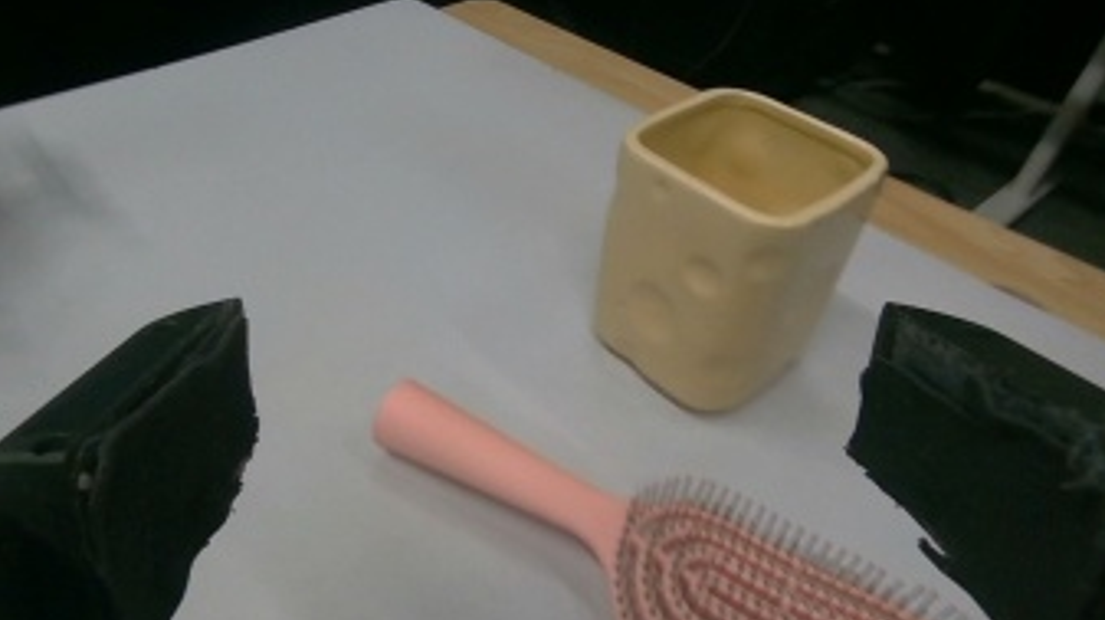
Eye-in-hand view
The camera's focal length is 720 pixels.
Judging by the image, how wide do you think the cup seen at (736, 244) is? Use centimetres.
About 10.0 centimetres.

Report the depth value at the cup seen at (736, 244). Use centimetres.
About 25.6 centimetres.

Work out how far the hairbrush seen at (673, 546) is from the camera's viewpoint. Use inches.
About 10.0 inches.

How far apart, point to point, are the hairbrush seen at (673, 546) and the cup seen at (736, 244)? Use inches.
About 4.3 inches.

